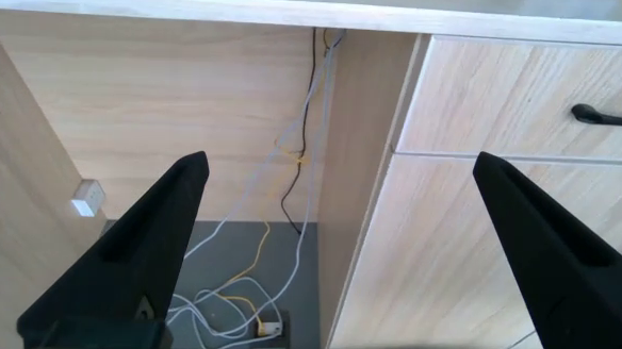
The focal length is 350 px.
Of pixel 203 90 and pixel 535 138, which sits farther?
pixel 203 90

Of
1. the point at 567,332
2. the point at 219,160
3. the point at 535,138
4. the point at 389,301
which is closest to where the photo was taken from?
the point at 567,332

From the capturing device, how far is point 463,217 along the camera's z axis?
1.519ft

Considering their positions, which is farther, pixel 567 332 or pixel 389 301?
pixel 389 301

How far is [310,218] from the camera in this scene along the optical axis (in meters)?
1.18

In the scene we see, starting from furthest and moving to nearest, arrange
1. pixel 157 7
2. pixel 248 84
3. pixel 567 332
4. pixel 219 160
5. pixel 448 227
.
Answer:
pixel 219 160
pixel 248 84
pixel 448 227
pixel 157 7
pixel 567 332

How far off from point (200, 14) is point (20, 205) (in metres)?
0.79

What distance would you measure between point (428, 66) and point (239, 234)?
3.117 ft

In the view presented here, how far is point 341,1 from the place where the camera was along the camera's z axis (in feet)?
0.88

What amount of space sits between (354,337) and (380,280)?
9.61 inches

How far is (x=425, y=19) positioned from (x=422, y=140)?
128 millimetres

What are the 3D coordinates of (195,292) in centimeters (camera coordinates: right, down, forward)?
(-33.7, 34.5, 102.9)

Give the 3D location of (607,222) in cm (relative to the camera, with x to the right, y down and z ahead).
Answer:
(43.3, 7.0, 50.6)

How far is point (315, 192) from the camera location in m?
1.08

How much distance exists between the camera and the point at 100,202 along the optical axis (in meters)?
1.05

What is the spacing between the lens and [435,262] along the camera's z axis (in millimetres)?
532

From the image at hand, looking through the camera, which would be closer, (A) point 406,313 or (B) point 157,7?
(B) point 157,7

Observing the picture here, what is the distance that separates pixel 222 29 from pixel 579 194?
675 mm

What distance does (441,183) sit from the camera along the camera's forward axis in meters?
0.41

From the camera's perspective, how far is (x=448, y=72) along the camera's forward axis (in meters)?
0.30

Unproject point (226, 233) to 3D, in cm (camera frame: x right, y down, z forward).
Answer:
(-27.3, 19.3, 113.9)

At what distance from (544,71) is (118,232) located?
13.54 inches

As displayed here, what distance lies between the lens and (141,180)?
3.416 ft
